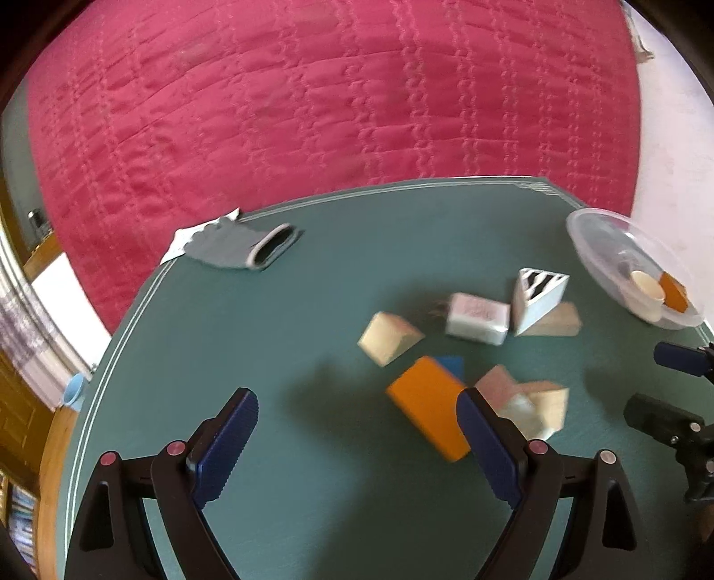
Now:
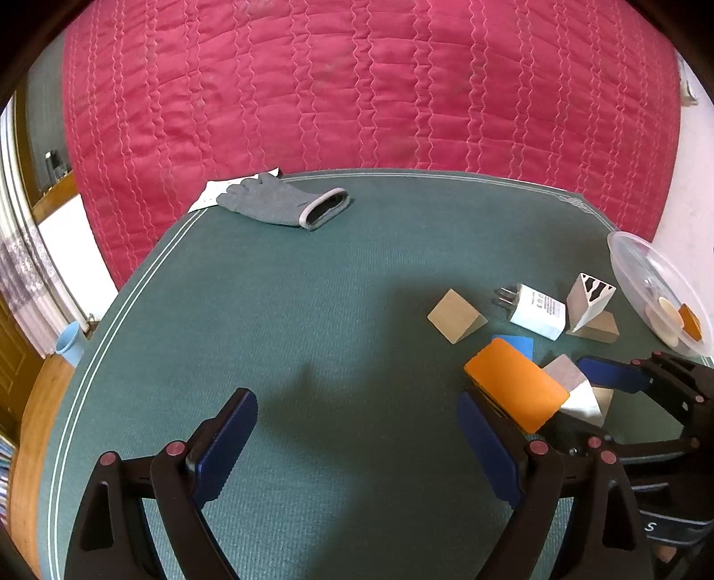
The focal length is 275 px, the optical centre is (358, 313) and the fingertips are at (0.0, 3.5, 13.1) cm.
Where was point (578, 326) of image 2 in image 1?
[525, 326]
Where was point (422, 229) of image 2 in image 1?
[365, 251]
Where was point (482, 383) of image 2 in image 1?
[406, 405]
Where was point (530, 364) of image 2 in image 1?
[448, 384]
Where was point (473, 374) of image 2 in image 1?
[396, 397]
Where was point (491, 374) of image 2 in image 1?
[408, 397]
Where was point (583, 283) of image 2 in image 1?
[524, 280]
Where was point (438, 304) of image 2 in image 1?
[367, 329]
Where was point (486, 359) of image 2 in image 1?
[403, 382]
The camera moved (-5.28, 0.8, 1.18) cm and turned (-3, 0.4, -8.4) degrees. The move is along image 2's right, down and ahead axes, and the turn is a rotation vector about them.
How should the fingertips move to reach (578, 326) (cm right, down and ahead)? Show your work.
Same point in image 1: (525, 326)
Lens distortion: too large to triangulate
Depth by eye ≈ 16.1 cm
Right of the camera ≈ 16.8 cm
Down from the camera ≈ 1.0 cm
From the fingertips = (right, down, depth) − fingertips = (16.8, 1.0, 16.1) − (0.0, 3.5, 13.1) = (16.8, -2.5, 3.0) cm
Between the fingers? no
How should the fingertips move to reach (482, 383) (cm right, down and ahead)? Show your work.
Same point in image 1: (406, 405)
Lens distortion: too large to triangulate
Depth by eye ≈ 13.7 cm
Right of the camera ≈ 6.8 cm
Down from the camera ≈ 3.8 cm
From the fingertips = (right, down, depth) − fingertips = (6.8, 3.8, 13.7) − (0.0, 3.5, 13.1) = (6.8, 0.3, 0.6) cm
Between the fingers? no
